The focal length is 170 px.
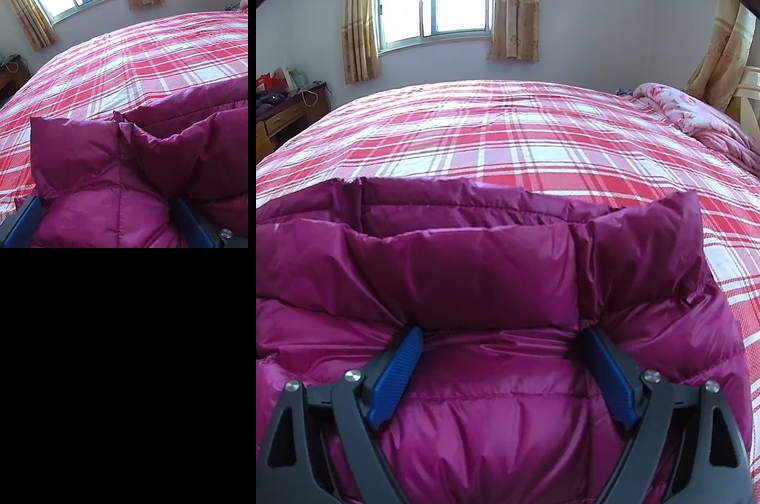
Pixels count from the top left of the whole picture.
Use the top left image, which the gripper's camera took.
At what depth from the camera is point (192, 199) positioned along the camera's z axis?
8.9 cm

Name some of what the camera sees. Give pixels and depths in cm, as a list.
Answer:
- red plaid bed (132, 69): 32.3 cm

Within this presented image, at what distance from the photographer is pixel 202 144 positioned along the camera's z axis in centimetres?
8.0

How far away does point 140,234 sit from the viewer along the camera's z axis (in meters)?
0.076

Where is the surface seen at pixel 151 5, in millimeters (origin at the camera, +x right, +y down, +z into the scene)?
(321, -1305, 1527)

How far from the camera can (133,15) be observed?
1.628 m

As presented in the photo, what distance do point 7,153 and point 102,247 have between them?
27.4 cm

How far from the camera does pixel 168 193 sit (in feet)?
0.318

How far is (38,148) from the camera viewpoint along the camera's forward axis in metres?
0.106

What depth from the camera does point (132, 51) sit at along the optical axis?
0.428 metres

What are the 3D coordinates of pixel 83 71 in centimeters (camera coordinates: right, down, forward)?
(-10.6, -14.5, 43.9)

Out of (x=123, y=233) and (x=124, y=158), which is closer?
(x=123, y=233)

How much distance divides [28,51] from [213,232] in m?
2.481

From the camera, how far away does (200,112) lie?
0.096 m

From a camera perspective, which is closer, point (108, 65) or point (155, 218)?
point (155, 218)

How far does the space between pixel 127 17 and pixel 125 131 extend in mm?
1953

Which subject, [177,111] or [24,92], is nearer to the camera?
[177,111]

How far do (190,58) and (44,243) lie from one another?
330 millimetres
